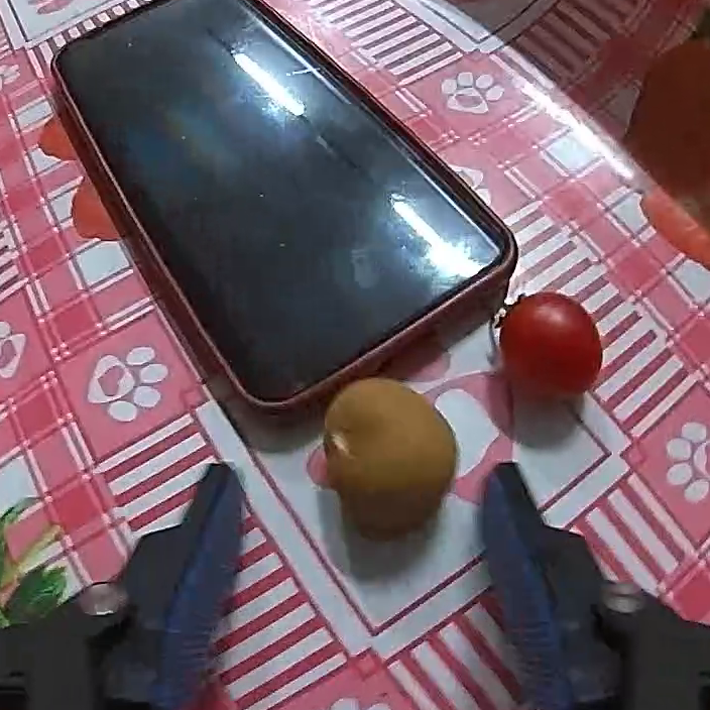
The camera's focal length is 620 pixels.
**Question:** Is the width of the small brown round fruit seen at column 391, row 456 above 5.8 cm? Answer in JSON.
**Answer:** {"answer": false}

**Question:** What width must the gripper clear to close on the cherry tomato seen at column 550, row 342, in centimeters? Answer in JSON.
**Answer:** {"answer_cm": 2.2}

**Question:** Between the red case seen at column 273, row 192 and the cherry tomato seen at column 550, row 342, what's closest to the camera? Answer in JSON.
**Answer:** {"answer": "cherry tomato"}

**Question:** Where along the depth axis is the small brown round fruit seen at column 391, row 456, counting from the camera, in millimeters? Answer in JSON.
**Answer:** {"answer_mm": 106}

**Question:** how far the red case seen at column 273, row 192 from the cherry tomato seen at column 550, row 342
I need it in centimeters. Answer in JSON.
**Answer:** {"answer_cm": 7.5}

